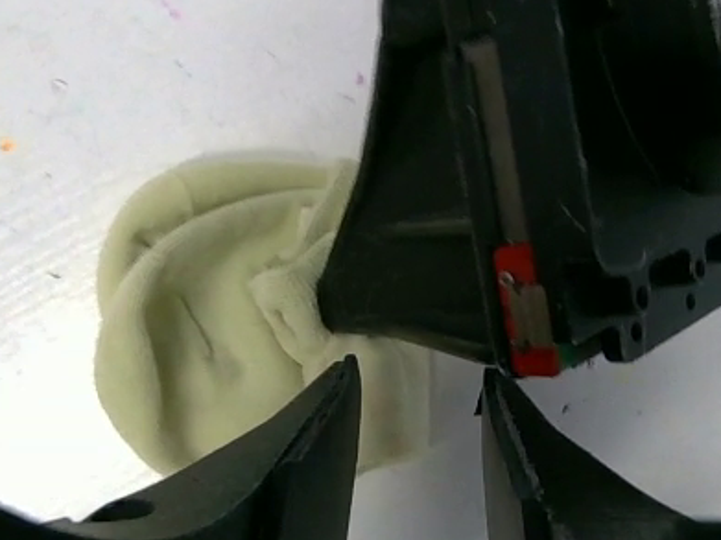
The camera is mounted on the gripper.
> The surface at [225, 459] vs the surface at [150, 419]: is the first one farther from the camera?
No.
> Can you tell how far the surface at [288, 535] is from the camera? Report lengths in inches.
3.5 inches.
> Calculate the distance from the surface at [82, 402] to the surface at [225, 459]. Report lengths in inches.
4.6 inches.
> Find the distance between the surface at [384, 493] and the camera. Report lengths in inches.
7.7 inches.
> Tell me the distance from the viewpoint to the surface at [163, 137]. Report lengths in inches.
8.2 inches.
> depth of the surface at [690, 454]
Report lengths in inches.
7.8 inches.
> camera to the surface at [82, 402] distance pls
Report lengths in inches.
7.8 inches.
